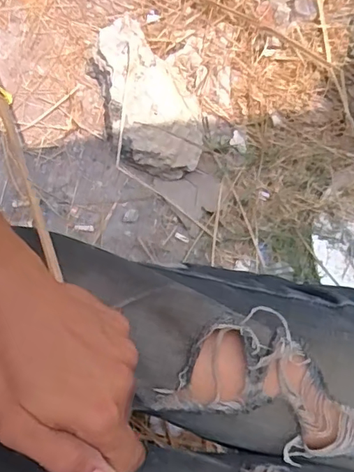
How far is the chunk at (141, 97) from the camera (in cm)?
91.0
